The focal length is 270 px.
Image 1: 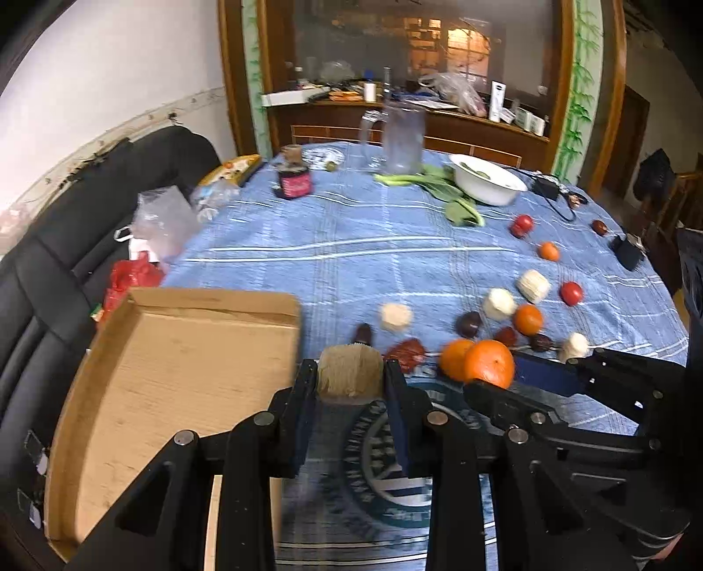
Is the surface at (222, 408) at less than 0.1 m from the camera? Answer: No
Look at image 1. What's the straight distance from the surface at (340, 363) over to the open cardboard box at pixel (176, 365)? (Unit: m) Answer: 0.192 m
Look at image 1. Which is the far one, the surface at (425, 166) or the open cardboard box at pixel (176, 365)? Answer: The surface at (425, 166)
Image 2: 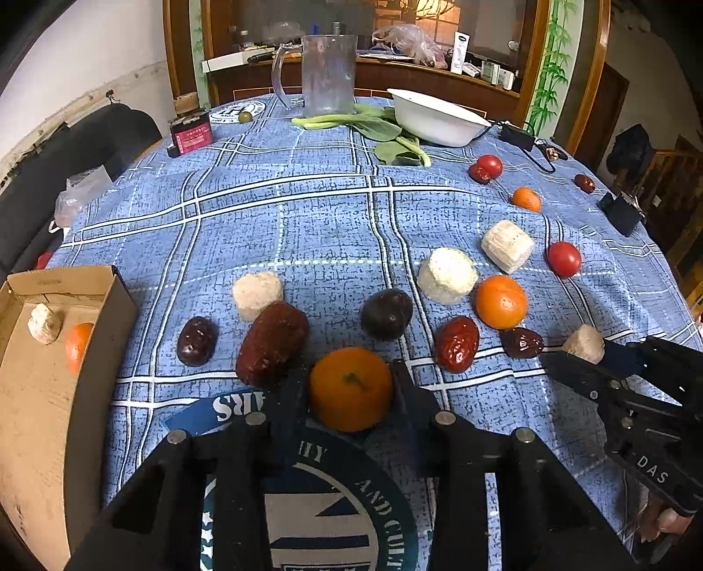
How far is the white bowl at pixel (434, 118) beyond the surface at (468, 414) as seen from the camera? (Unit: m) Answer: 0.149 m
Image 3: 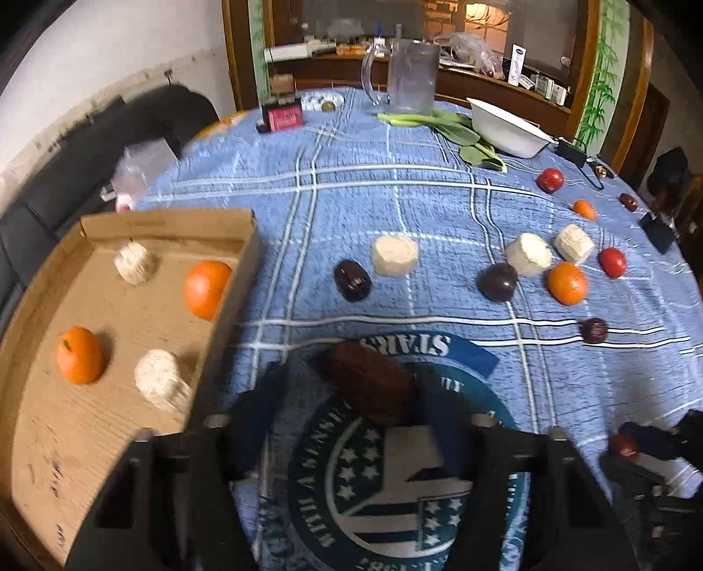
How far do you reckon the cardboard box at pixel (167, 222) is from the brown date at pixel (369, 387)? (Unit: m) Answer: 0.176 m
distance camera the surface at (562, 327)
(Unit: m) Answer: 0.147 m
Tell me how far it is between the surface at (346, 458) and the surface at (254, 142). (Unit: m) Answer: 0.322 m
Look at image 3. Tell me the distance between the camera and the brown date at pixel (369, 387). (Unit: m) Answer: 0.113 m
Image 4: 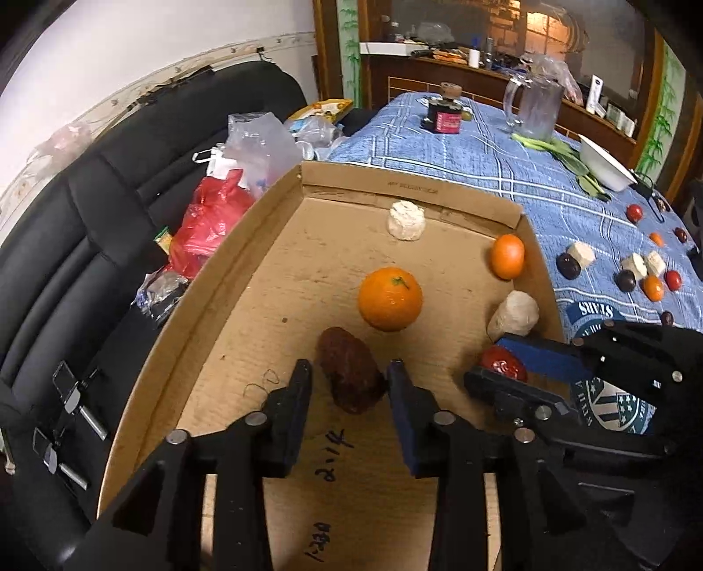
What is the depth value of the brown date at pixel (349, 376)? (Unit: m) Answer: 0.114 m
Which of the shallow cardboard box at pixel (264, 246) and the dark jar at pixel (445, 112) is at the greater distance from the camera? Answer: The dark jar
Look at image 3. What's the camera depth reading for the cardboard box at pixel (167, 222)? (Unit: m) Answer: 0.159 m
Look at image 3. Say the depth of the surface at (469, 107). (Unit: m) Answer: 0.695 m
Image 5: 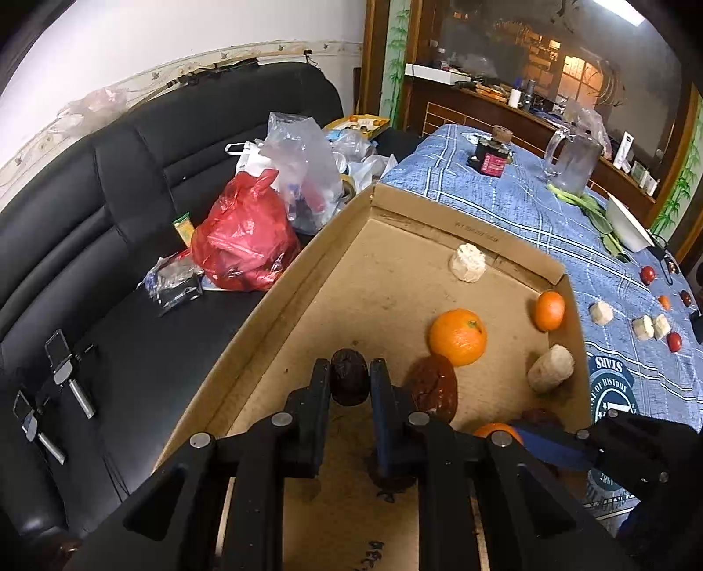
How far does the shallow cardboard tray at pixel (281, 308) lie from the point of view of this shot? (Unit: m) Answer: 0.148 m
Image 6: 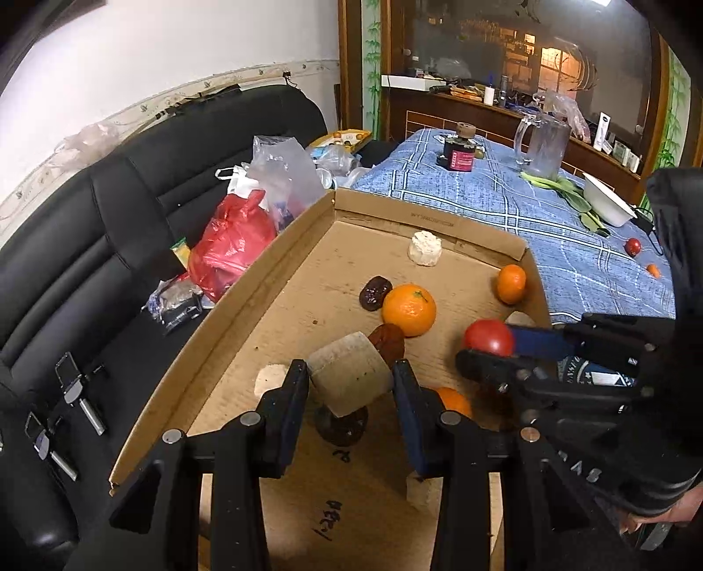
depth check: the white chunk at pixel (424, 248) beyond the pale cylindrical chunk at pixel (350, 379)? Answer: Yes
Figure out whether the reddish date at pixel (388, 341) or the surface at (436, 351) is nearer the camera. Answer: The reddish date at pixel (388, 341)
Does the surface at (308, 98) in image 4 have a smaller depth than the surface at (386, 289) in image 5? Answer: No
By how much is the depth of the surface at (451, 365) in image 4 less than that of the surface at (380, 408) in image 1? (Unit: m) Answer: 0.054 m
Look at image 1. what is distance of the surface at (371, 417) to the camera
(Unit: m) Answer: 0.194 m
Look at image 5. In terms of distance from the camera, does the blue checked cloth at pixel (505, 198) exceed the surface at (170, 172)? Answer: No
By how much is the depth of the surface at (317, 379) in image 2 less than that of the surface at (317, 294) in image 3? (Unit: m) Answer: 0.060 m
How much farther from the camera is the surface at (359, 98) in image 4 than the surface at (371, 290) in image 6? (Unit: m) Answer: 0.969 m
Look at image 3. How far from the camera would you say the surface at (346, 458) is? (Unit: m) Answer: 0.108 m
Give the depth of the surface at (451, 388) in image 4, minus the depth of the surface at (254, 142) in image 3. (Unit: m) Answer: -0.131 m
